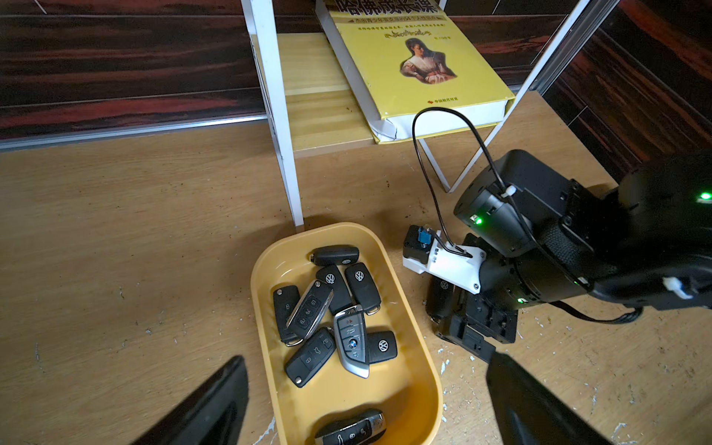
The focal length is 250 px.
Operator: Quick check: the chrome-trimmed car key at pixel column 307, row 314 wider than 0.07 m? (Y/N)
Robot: N
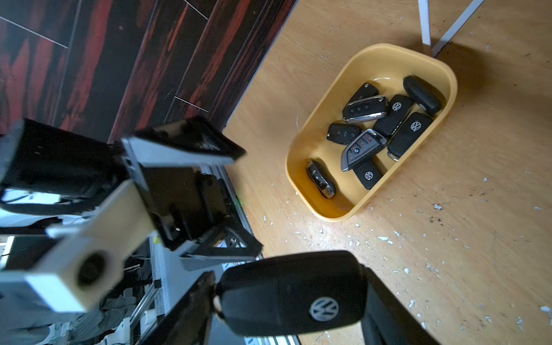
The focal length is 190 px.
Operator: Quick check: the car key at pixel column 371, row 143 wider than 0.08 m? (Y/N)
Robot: N
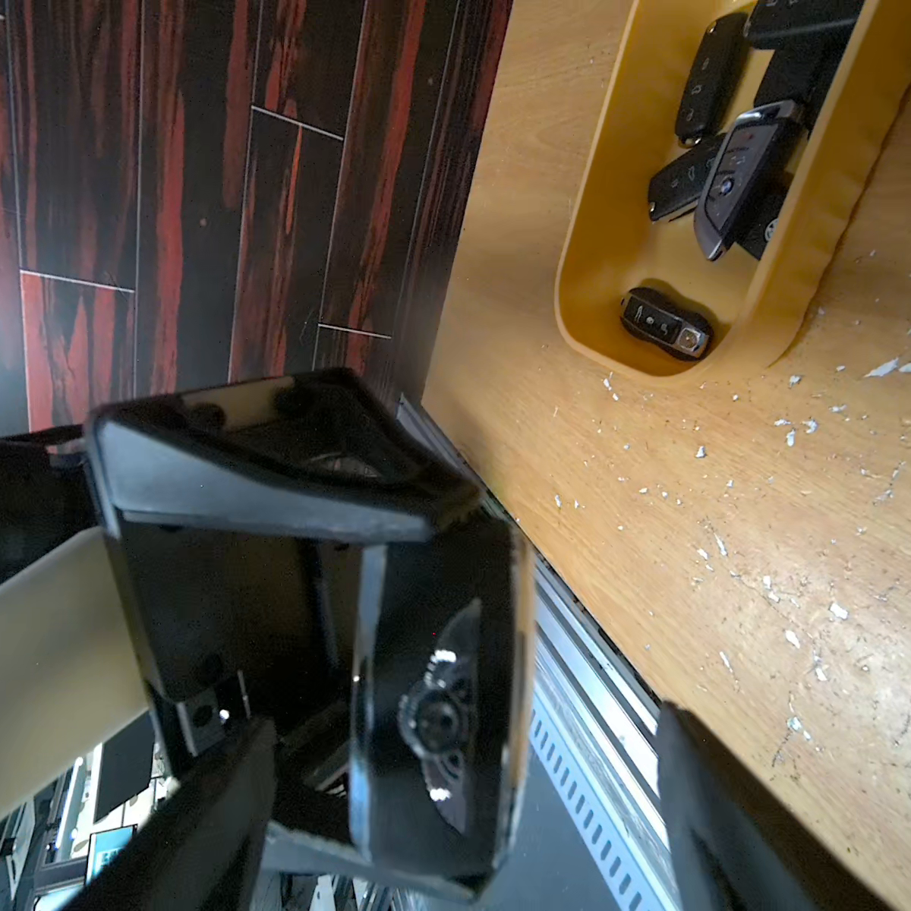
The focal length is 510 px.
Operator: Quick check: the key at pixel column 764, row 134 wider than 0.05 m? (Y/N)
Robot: N
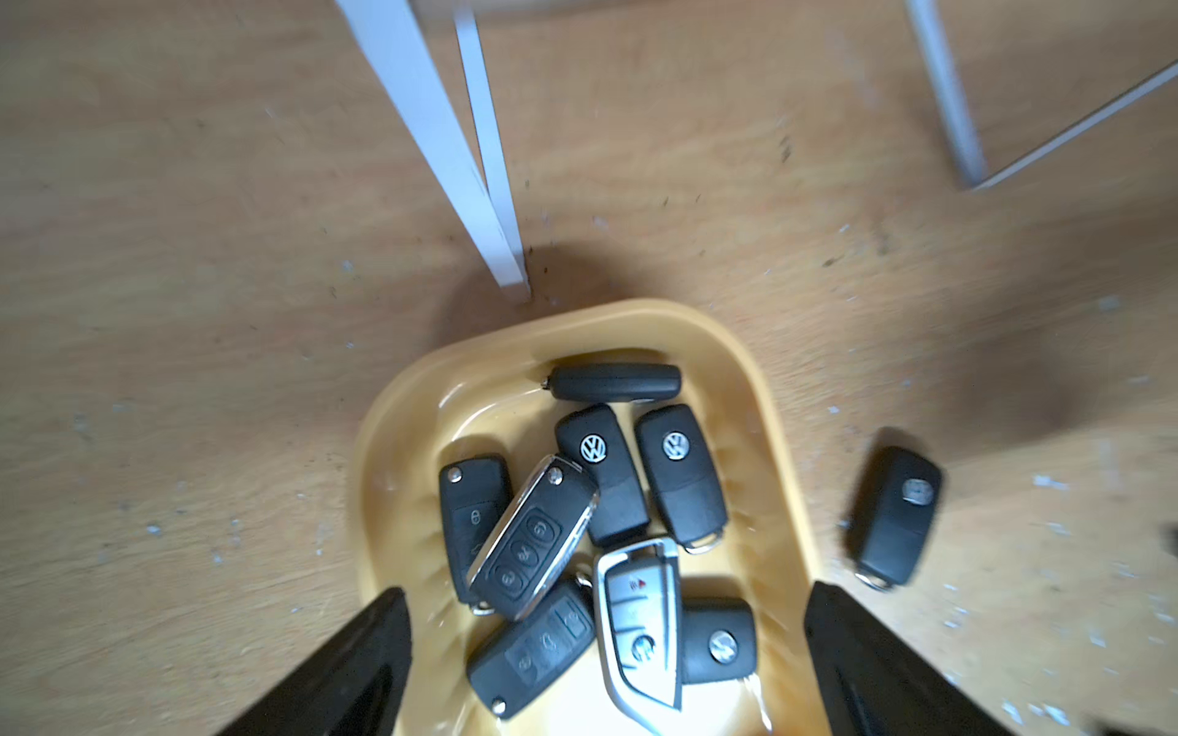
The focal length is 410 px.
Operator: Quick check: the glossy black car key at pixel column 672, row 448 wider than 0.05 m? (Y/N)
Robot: N
